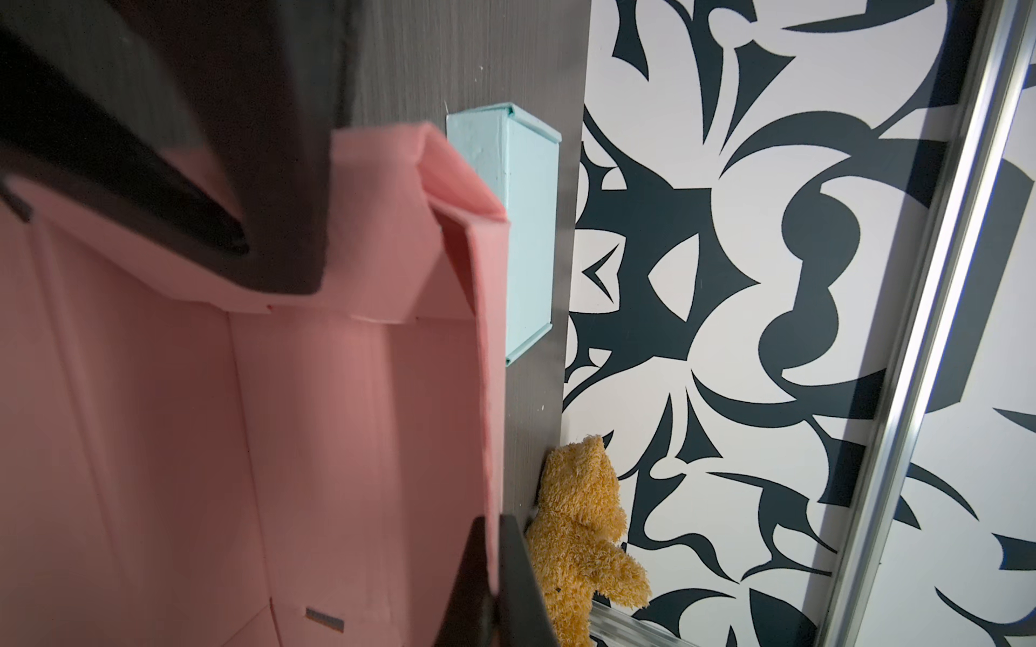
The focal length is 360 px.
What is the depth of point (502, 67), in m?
0.280
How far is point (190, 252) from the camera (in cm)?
6.7
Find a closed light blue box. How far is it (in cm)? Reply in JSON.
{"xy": [527, 225], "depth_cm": 25.6}
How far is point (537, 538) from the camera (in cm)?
45.2
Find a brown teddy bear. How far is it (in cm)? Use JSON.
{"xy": [584, 532], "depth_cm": 44.1}
